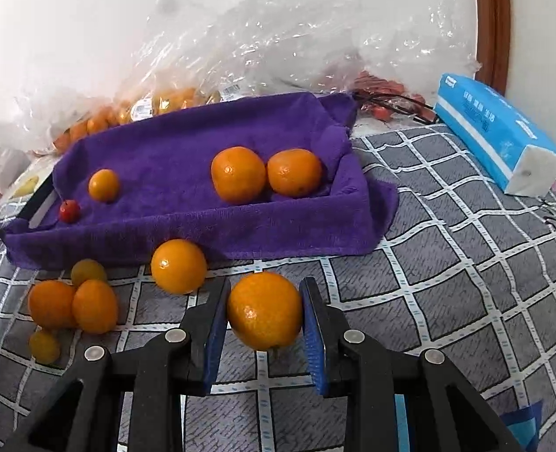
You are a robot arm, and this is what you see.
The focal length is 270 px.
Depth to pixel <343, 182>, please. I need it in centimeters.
17.4
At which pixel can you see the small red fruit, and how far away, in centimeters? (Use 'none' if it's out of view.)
<69, 210>, 20.8 cm
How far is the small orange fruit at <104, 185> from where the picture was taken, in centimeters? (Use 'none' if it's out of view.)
21.8
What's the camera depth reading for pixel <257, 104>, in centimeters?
30.0
